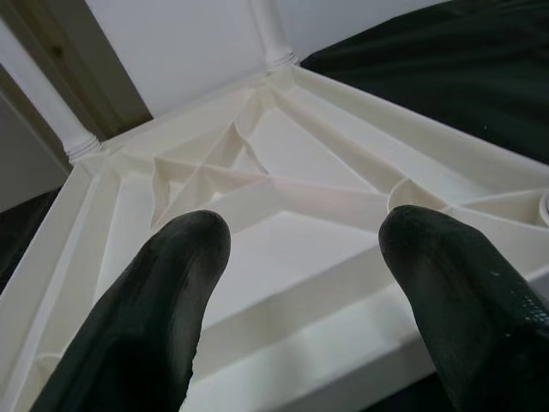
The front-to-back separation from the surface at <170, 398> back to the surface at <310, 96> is 16.0 inches.
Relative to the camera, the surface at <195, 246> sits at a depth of 3.2 inches.
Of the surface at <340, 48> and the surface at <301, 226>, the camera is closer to the surface at <301, 226>.
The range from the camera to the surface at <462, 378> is 2.7 inches.
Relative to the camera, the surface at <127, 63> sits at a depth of 20.3 inches.
